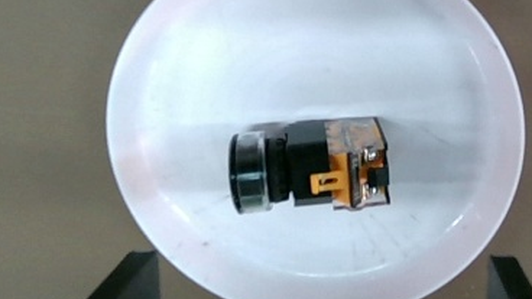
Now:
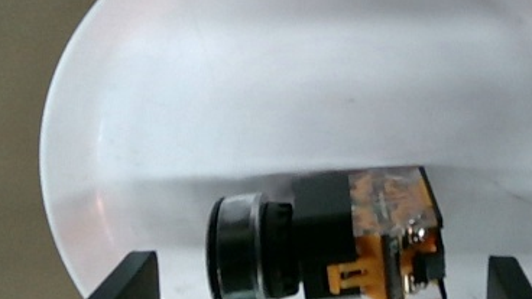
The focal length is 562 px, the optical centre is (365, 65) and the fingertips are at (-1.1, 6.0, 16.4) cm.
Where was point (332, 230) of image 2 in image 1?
[314, 151]
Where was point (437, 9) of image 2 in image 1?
[388, 10]
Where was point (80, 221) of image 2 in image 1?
[130, 153]
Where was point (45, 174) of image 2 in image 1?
[110, 118]
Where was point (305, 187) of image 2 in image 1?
[294, 128]
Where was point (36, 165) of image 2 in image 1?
[103, 112]
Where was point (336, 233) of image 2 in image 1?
[316, 152]
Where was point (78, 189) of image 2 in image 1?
[129, 131]
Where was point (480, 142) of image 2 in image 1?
[415, 101]
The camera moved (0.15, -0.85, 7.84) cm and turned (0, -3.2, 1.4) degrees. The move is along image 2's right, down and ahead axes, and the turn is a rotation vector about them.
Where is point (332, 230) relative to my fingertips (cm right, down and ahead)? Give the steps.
In image 1: (314, 151)
Lens distortion: small
With the camera's turn undone = (314, 151) rotated by (0, 3.2, -1.4) degrees = (348, 152)
Parallax in y = 152 − 230 = -78 px
Pixels from centre = 152 − 65 = 87 px
Depth = (focal length × move down − pixels from centre × move ahead) ÷ parallax = (562 × (-0.85) − 87 × 7.84) ÷ (-78) = (-477.7 − 682.08) ÷ (-78) = -1159.78 ÷ (-78) = 14.9 cm
Right of the camera = (x − centre x) × depth ÷ focal length = (332 − 365) × 14.9 ÷ 562 = -0.9 cm
Down from the camera = (y − centre y) × depth ÷ focal length = (230 − 65) × 14.9 ÷ 562 = 4.4 cm
From the fingertips = (right, down, depth) − fingertips = (-0.9, 4.4, 14.9) − (-1.1, 6.0, 16.4) = (0.2, -1.6, -1.5) cm
Is that point where the fingertips would close? maybe
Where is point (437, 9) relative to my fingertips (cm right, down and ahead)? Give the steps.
In image 1: (388, 10)
Lens distortion: small
With the camera's turn undone = (388, 10) rotated by (0, 3.2, -1.4) degrees = (418, 9)
Parallax in x = 418 − 437 = -19 px
Pixels from centre = 418 − 365 = 53 px
Depth = (focal length × move right − pixels from centre × move ahead) ÷ parallax = (562 × 0.15 − 53 × 7.84) ÷ (-19) = (84.3 − 415.52) ÷ (-19) = -331.22 ÷ (-19) = 17.4 cm
Right of the camera = (x − centre x) × depth ÷ focal length = (437 − 365) × 17.4 ÷ 562 = 2.2 cm
Down from the camera = (y − centre y) × depth ÷ focal length = (9 − 65) × 17.4 ÷ 562 = -1.7 cm
From the fingertips = (right, down, depth) − fingertips = (2.2, -1.7, 17.4) − (-1.1, 6.0, 16.4) = (3.3, -7.7, 1.0) cm
Is that point where the fingertips would close? no
